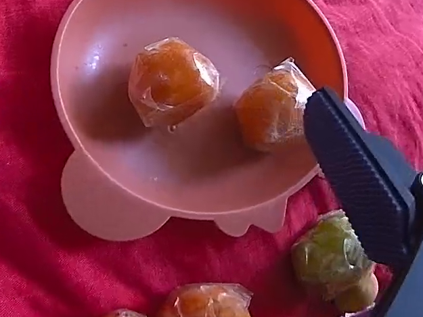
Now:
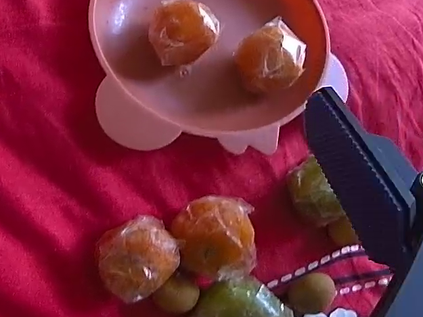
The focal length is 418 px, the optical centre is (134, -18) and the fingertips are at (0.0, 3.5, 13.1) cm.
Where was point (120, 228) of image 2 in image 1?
out of view
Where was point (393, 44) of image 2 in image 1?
[414, 78]
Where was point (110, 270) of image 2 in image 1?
out of view
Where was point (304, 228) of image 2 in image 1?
[307, 298]
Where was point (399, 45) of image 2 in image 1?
[421, 78]
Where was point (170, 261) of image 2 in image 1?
out of view
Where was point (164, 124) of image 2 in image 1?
[149, 207]
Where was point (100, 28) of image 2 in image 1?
[66, 79]
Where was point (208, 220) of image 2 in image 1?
out of view
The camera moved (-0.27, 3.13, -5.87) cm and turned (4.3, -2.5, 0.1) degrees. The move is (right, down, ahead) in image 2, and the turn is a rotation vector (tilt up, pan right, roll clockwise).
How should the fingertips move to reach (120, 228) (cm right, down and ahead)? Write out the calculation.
Match in image 1: out of view, so can't triangulate
Estimated depth ≈ 16.9 cm
Right of the camera ≈ -0.6 cm
Down from the camera ≈ 11.4 cm
From the fingertips = (right, down, depth) − fingertips = (-0.6, 11.4, 16.9) − (0.0, 3.5, 13.1) = (-0.6, 7.9, 3.8) cm
Is that point where the fingertips would close? no
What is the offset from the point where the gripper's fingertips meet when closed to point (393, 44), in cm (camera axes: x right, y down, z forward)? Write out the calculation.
Match in image 1: (414, 78)
Lens distortion: too large to triangulate
Estimated depth ≈ 26.7 cm
Right of the camera ≈ 19.4 cm
Down from the camera ≈ 4.7 cm
From the fingertips = (right, down, depth) − fingertips = (19.4, 4.7, 26.7) − (0.0, 3.5, 13.1) = (19.4, 1.2, 13.6) cm
Is that point where the fingertips would close? no
